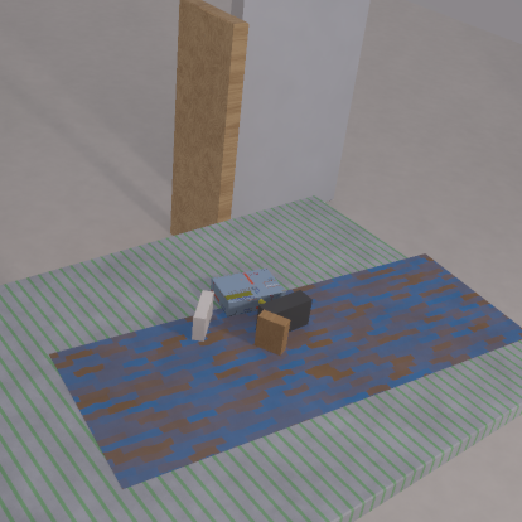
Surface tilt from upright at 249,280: 90°
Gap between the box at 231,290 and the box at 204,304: 1.9 centimetres
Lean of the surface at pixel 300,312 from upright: 1°
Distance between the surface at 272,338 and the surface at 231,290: 12.0 centimetres
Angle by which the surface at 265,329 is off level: 90°
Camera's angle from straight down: 57°
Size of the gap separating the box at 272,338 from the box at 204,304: 7.0 centimetres
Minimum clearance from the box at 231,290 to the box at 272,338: 6.1 centimetres
